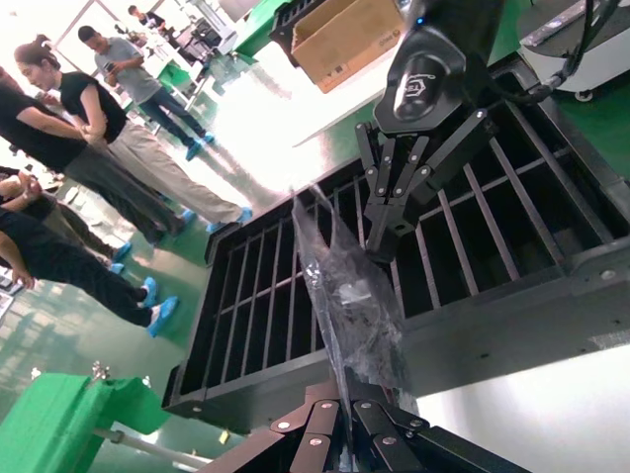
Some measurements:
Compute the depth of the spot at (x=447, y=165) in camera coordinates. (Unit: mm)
265 mm
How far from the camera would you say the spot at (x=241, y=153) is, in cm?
347.2 cm
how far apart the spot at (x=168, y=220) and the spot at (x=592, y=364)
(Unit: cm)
299.5 cm
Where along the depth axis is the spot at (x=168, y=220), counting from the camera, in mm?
3015 mm
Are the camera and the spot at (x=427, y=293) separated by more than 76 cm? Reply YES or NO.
NO
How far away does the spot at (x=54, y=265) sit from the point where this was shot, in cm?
201.8 cm
